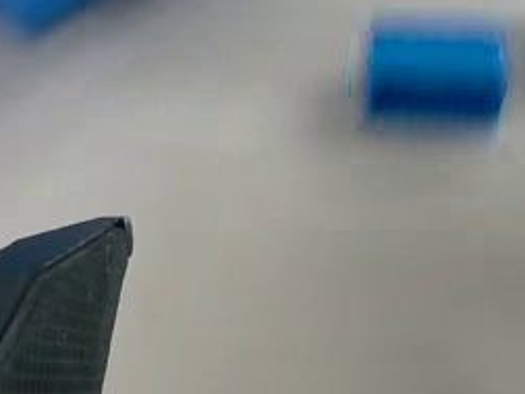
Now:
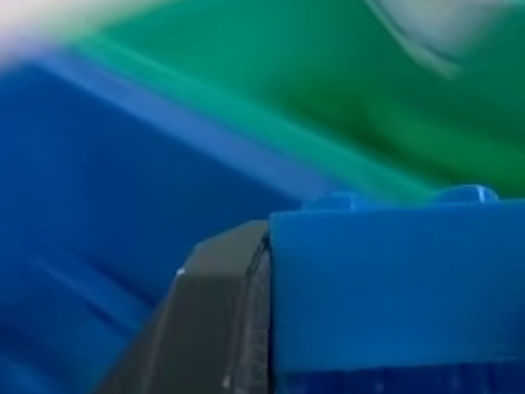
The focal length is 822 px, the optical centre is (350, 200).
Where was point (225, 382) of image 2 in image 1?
on the gripper
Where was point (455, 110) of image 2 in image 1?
out of view
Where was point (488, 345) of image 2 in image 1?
moved
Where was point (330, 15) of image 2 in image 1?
out of view
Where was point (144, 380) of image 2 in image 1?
on the gripper
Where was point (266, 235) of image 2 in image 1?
on the gripper
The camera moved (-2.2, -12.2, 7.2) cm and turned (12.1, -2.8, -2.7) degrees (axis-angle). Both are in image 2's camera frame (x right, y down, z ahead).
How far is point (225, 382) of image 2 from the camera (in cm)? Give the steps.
Match in image 1: it moves with the camera, so can't triangulate
Depth by eye ≈ 6.7 cm
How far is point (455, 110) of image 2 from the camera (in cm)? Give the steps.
Match in image 1: out of view, so can't triangulate
Depth by eye ≈ 28.9 cm
